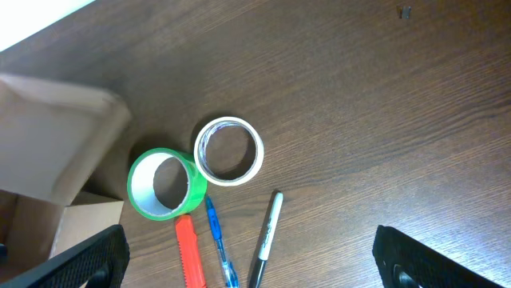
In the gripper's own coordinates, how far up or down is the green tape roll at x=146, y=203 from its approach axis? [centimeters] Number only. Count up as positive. -14.1
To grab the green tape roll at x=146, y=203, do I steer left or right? left
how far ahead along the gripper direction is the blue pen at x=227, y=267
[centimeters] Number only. 16.8
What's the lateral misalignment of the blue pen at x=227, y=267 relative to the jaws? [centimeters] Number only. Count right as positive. -3.4
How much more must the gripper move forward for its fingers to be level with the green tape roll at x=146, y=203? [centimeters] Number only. 20.2
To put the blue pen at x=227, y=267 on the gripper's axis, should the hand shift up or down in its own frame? down
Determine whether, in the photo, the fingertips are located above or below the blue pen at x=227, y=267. above
